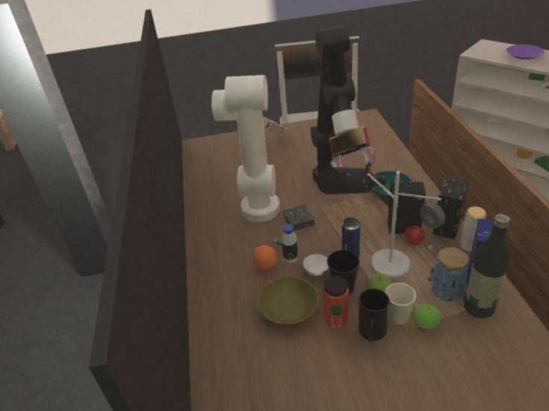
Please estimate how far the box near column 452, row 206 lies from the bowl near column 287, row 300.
About 0.55 m.

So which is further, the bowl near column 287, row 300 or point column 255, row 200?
My answer is point column 255, row 200.

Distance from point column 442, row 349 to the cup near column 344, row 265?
Approximately 0.33 m.

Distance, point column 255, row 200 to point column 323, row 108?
Looks like 0.37 m.

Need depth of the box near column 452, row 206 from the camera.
Approximately 1.39 m.

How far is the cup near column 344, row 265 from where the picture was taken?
About 1.34 m.

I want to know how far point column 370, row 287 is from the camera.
Maybe 1.26 m.

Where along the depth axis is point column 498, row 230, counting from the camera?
It's about 1.07 m away.

